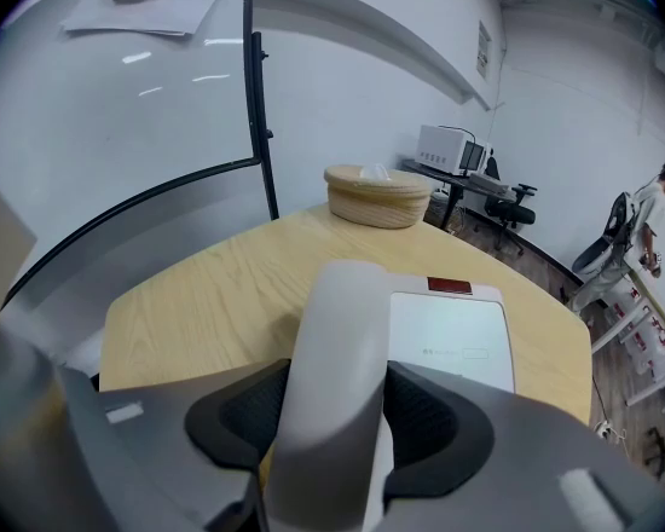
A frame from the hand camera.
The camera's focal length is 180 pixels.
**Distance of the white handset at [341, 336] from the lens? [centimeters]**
8.6 centimetres

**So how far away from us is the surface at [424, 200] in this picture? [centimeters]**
30.3 centimetres

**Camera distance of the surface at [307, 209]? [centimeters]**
41.9 centimetres

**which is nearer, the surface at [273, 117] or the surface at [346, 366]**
the surface at [346, 366]

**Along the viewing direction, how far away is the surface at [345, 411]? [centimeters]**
6.8 centimetres

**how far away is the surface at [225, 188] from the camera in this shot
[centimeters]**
65.0 centimetres

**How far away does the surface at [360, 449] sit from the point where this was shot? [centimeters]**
6.1 centimetres

